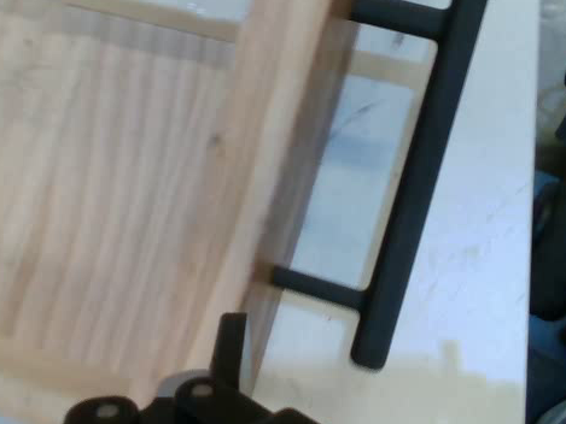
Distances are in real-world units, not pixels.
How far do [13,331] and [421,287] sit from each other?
20.7 cm

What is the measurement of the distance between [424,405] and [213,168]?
17.1cm

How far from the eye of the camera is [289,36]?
25.2cm

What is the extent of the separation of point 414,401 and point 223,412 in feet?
0.815

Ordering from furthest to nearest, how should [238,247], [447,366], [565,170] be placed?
[565,170], [447,366], [238,247]

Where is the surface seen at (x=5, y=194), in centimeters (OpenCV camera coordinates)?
(-14.7, -0.9, 38.8)

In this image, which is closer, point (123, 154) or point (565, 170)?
point (123, 154)

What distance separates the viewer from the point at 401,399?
1.155 feet

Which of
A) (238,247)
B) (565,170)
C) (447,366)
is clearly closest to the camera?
(238,247)

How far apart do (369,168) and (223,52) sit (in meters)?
0.097

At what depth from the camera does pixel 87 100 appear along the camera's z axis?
389 mm

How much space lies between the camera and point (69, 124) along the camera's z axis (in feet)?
1.276

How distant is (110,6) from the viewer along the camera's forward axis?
39.3cm

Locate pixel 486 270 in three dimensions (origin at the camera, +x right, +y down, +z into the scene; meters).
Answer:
(0.099, 0.029, 0.358)

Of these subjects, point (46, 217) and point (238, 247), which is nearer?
point (238, 247)

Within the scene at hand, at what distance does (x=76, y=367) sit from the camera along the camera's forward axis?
1.188 ft

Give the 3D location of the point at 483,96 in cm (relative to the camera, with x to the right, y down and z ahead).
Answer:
(10.2, -5.9, 37.3)

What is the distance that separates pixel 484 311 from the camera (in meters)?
0.355

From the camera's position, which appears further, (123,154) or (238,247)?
(123,154)

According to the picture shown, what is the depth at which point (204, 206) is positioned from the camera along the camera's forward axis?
0.253 meters

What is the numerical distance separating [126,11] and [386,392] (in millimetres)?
238

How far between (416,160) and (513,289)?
0.315ft

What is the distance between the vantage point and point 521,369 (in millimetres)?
349
